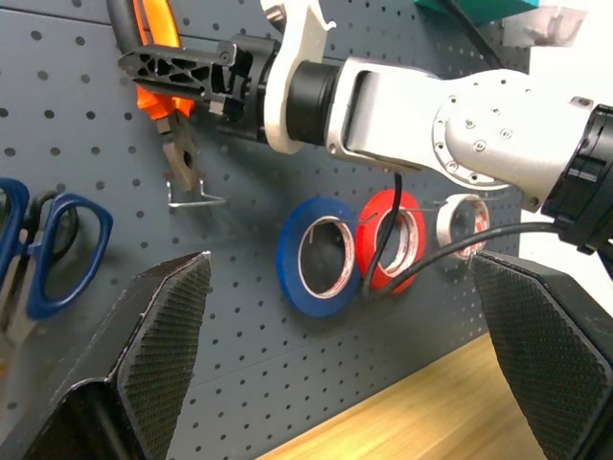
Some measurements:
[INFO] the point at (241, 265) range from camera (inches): 13.5
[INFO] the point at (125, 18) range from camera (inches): 9.5
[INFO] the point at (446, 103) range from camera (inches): 7.4
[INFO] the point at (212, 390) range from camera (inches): 13.8
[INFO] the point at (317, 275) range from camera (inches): 15.2
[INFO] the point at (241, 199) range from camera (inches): 13.0
